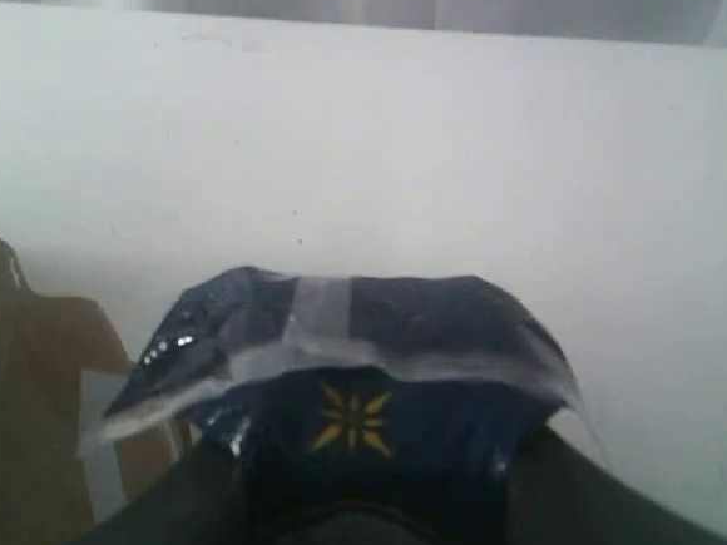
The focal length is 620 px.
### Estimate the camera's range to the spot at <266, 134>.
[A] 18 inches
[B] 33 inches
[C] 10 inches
A

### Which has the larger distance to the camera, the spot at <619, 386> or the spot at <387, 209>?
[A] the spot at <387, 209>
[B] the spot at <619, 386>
A

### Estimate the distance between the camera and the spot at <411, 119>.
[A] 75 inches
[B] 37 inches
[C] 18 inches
C

